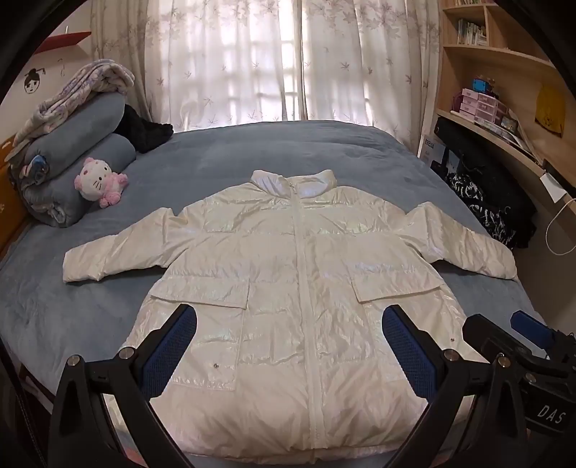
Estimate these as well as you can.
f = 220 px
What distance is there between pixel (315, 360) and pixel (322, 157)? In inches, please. 28.2in
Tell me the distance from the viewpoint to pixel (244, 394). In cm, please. 21.2cm
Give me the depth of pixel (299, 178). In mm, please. 579mm
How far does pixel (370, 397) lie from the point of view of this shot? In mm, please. 193mm
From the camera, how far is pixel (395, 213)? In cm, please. 51.2cm
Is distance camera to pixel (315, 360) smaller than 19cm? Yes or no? no
